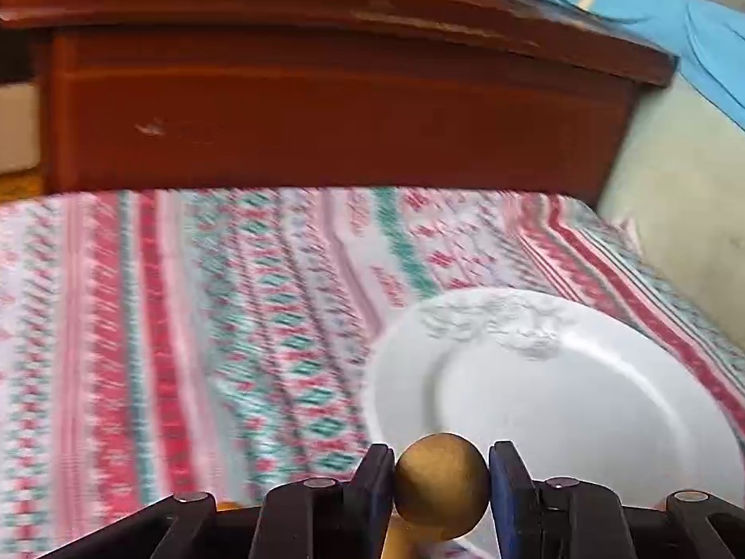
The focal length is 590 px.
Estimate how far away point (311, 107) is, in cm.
36.3
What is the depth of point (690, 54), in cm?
44.7
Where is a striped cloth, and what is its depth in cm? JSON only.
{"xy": [30, 371], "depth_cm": 24.0}
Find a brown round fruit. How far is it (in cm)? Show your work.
Location: (443, 474)
Edges: (441, 433), (441, 539)
Apparent size = 539 - 433 = 106 px
Actual size ≈ 2.7 cm
Distance from the camera = focal length × actual size / apparent size = 590 × 2.7 / 106 = 15.0 cm
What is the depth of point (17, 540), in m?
0.174
